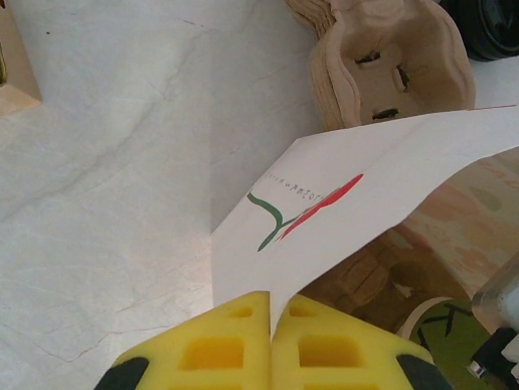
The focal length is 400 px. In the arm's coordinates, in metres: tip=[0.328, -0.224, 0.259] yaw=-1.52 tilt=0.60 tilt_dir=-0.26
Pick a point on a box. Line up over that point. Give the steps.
Box: at (17, 82)
Where the gripper would land: (208, 239)
Error right in the picture ≈ -0.135 m
Error up in the picture ≈ 0.111 m
Picture right, in the arm's axes = (cos(yaw), sin(yaw)) = (cos(-1.52), sin(-1.52)) = (0.051, -0.999)
Picture up, in the arm's axes = (-sin(yaw), cos(yaw)) = (0.999, 0.051)
Move = error right · picture right + error up · picture up = -0.135 · (0.051, -0.999) + 0.111 · (0.999, 0.051) = (0.104, 0.141) m
Target = tip + move = (0.328, -0.224) + (0.104, 0.141) = (0.432, -0.083) m
Distance to move = √(0.104² + 0.141²) = 0.175 m
Lined up already (within 0.02 m)? 0.175 ≥ 0.02, so no
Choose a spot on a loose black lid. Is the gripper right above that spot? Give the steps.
Loose black lid: at (500, 1)
Where the gripper would land: (208, 239)
Error right in the picture ≈ 0.261 m
Error up in the picture ≈ 0.211 m
Picture right, in the arm's axes = (cos(yaw), sin(yaw)) = (cos(-1.52), sin(-1.52)) = (0.051, -0.999)
Picture up, in the arm's axes = (-sin(yaw), cos(yaw)) = (0.999, 0.051)
Move = error right · picture right + error up · picture up = 0.261 · (0.051, -0.999) + 0.211 · (0.999, 0.051) = (0.224, -0.250) m
Target = tip + move = (0.328, -0.224) + (0.224, -0.250) = (0.552, -0.474) m
Distance to move = √(0.224² + (-0.250)²) = 0.336 m
Lined up (within 0.02 m)? 0.336 ≥ 0.02, so no
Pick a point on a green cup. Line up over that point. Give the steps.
Green cup: at (455, 344)
Where the gripper would land: (208, 239)
Error right in the picture ≈ 0.128 m
Error up in the picture ≈ -0.053 m
Picture right, in the arm's axes = (cos(yaw), sin(yaw)) = (cos(-1.52), sin(-1.52)) = (0.051, -0.999)
Picture up, in the arm's axes = (-sin(yaw), cos(yaw)) = (0.999, 0.051)
Move = error right · picture right + error up · picture up = 0.128 · (0.051, -0.999) + (-0.053) · (0.999, 0.051) = (-0.046, -0.131) m
Target = tip + move = (0.328, -0.224) + (-0.046, -0.131) = (0.282, -0.355) m
Distance to move = √((-0.046)² + (-0.131)²) = 0.139 m
Lined up already (within 0.02 m)? 0.139 ≥ 0.02, so no
